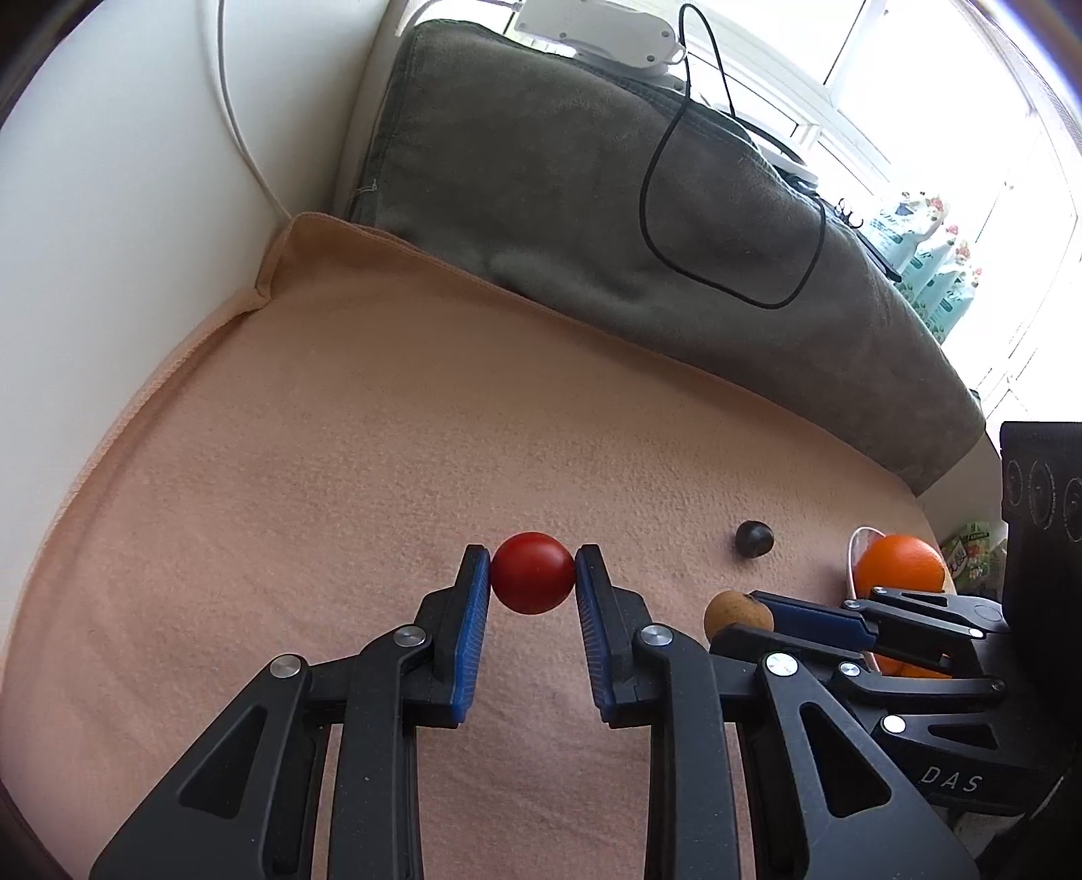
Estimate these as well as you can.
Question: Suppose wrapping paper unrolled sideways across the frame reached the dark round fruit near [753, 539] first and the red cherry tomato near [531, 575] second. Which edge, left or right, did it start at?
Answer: right

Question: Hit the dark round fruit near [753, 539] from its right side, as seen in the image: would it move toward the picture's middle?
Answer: yes

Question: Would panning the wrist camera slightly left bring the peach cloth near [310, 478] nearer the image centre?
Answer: yes

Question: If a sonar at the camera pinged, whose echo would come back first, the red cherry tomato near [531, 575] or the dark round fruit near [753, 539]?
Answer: the red cherry tomato

